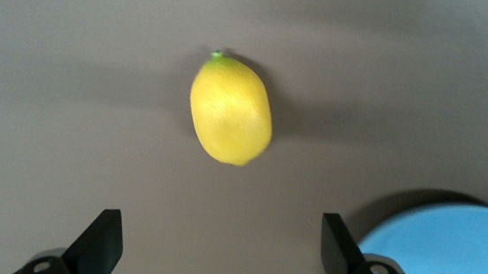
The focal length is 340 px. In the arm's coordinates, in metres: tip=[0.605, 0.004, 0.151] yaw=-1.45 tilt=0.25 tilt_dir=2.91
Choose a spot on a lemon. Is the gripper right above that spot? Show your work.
Lemon: at (229, 108)
Where the gripper would land: (240, 142)
Error right in the picture ≈ -0.007 m
Error up in the picture ≈ 0.027 m
Picture right, in the arm's axes = (cos(yaw), sin(yaw)) = (cos(-1.45), sin(-1.45)) = (0.121, -0.993)
Picture up, in the arm's axes = (-sin(yaw), cos(yaw)) = (0.993, 0.121)
Move = error right × picture right + error up × picture up = -0.007 × (0.121, -0.993) + 0.027 × (0.993, 0.121) = (0.026, 0.010) m
New position = tip + move = (0.605, 0.004) + (0.026, 0.010) = (0.631, 0.014) m
Distance to move = √(0.026² + 0.010²) = 0.028 m
Lined up (within 0.02 m)? 0.028 ≥ 0.02, so no
